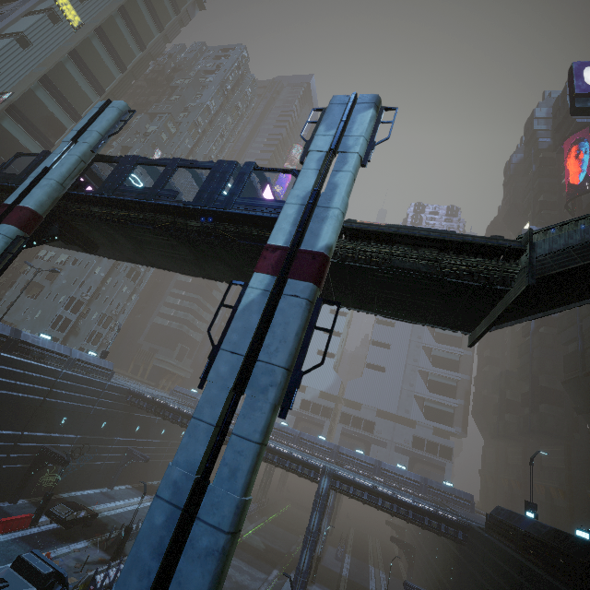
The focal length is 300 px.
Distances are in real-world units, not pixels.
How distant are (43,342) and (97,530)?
18.5 m

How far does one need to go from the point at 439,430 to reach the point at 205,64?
323 ft

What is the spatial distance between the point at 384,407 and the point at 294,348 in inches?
2653

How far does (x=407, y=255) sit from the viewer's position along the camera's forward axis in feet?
32.4

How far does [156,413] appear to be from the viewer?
118ft

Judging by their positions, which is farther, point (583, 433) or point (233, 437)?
point (583, 433)

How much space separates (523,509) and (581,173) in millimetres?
55146

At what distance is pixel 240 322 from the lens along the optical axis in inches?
332

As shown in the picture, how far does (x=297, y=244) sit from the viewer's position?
9195 mm

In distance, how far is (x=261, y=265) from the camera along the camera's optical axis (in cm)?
917

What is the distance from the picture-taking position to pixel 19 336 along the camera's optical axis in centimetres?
2623

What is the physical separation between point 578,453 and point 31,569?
53.2m

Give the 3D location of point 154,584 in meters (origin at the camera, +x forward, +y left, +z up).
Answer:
(5.96, 2.84, -5.84)

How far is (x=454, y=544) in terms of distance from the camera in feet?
92.1

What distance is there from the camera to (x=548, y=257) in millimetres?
9156

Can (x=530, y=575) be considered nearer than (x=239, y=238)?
No

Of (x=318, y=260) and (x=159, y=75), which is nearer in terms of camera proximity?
(x=318, y=260)

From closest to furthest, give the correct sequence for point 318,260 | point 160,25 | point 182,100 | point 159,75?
point 318,260, point 160,25, point 182,100, point 159,75

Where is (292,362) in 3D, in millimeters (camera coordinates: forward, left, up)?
(7754, 61, -1781)

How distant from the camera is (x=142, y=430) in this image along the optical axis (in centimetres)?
4188

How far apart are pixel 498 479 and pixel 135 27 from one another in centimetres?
10130

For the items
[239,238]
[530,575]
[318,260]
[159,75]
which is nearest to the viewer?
[318,260]

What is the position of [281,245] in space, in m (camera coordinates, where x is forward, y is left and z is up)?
(9.36, 0.42, 1.56)
